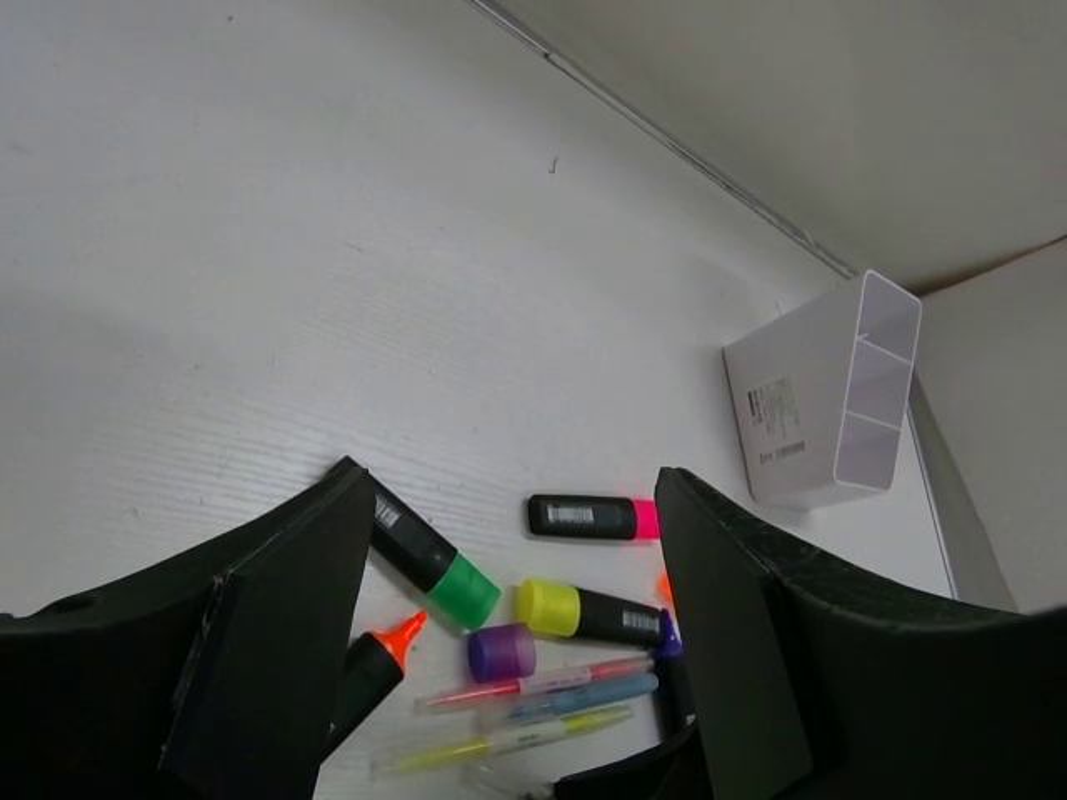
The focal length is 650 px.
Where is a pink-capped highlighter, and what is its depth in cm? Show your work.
Position in the image: (557, 515)
Edge pixels: (592, 539), (594, 497)
Size in pixels = √((594 - 592)² + (539 - 497)²) = 42 px
Physical size ≈ 2.5 cm
Distance = focal length × physical size / size in pixels = 650 × 2.5 / 42 = 38.7 cm
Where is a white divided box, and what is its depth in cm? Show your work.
Position in the image: (821, 379)
Edge pixels: (735, 411), (910, 376)
Size in pixels = √((910 - 735)² + (411 - 376)²) = 178 px
Physical size ≈ 14.2 cm
Distance = focal length × physical size / size in pixels = 650 × 14.2 / 178 = 51.9 cm
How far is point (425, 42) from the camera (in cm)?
46.2
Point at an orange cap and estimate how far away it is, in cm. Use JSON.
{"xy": [394, 640], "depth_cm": 28.8}
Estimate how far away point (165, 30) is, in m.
0.335
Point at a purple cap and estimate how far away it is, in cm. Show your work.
Position in the image: (502, 654)
Edge pixels: (469, 657), (533, 648)
Size in pixels = √((533 - 469)² + (657 - 648)²) = 65 px
Physical size ≈ 3.3 cm
Distance = focal length × physical size / size in pixels = 650 × 3.3 / 65 = 33.0 cm
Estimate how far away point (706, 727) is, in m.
0.106
